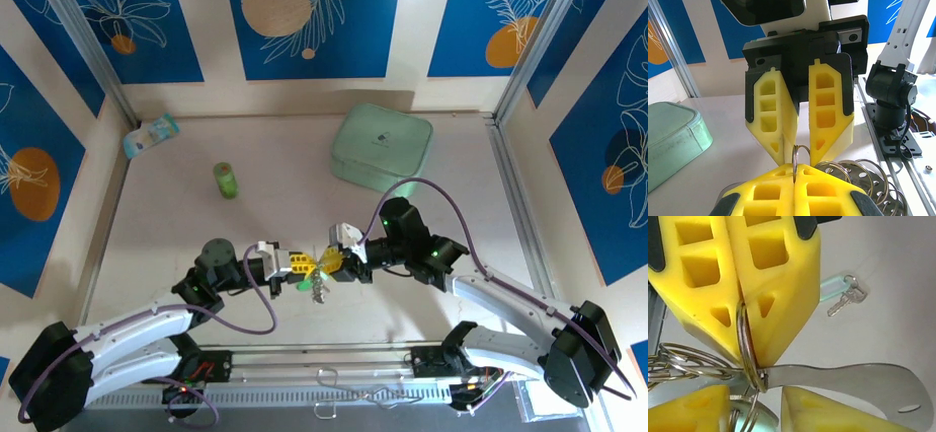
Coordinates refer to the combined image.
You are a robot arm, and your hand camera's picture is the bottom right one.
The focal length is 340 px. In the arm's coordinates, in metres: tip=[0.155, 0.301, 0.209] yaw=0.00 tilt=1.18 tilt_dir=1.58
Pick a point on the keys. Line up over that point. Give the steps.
Keys: pixel (848, 298)
Where the gripper would land: (756, 401)
Error right in the image ≈ 0.096 m
Error up in the image ≈ 0.188 m
Image right, in the arm's axes = (cos(yaw), sin(yaw)) = (cos(0.00), sin(0.00)) = (1.000, 0.000)
Image up, in the arm's axes = (-sin(yaw), cos(yaw)) = (0.000, 1.000)
Move = error right · image right + error up · image up = 0.096 · (1.000, 0.000) + 0.188 · (0.000, 1.000) = (0.096, 0.188) m
New position = tip + move = (0.155, 0.301) + (0.096, 0.188) = (0.251, 0.489) m
Distance to move = √(0.096² + 0.188²) = 0.211 m
Lined up already (within 0.02 m)? 0.211 ≥ 0.02, so no
